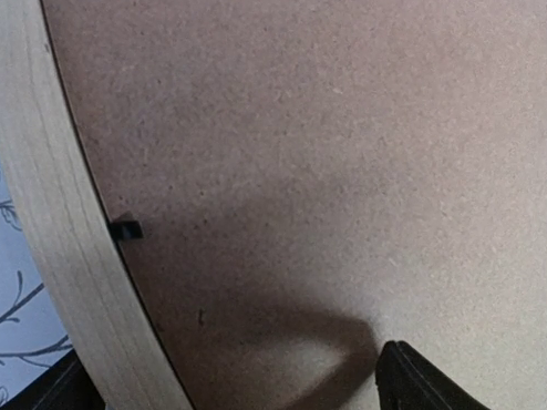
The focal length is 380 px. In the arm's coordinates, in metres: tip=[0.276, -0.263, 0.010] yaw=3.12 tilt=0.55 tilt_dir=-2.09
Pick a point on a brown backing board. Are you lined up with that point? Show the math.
Brown backing board: pixel (333, 135)
Where the gripper would land: (242, 365)
Offset right in the picture ~ 0.026 m
Offset up in the picture ~ 0.063 m
Picture right, in the arm's axes = (cos(yaw), sin(yaw)) = (cos(3.12), sin(3.12)) = (-1.000, 0.022)
Picture up, in the arm's axes = (-sin(yaw), cos(yaw)) = (-0.022, -1.000)
Move = offset right * picture right + offset up * picture up = 0.026 * (-1.000, 0.022) + 0.063 * (-0.022, -1.000) = (-0.027, -0.062) m
Target = tip + move = (0.276, -0.263) + (-0.027, -0.062) = (0.249, -0.325) m
Distance to move = sqrt((-0.027)**2 + (-0.062)**2) = 0.068 m
Lined up (within 0.02 m)? 0.068 >= 0.02, so no
